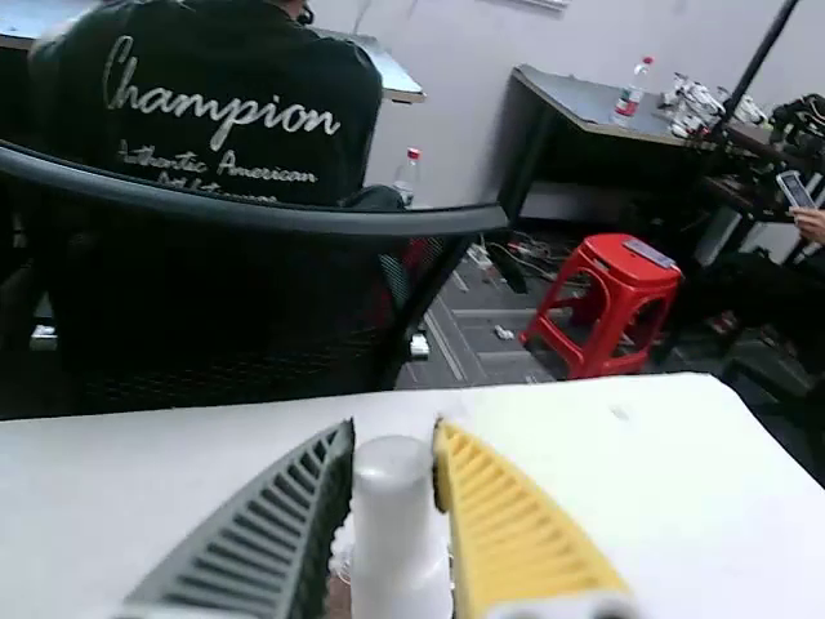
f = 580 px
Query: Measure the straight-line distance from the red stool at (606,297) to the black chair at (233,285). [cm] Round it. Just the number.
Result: 140
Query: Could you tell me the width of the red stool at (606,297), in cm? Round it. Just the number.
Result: 40
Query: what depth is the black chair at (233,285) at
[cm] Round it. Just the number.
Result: 67
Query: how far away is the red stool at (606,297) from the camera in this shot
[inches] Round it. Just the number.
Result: 71
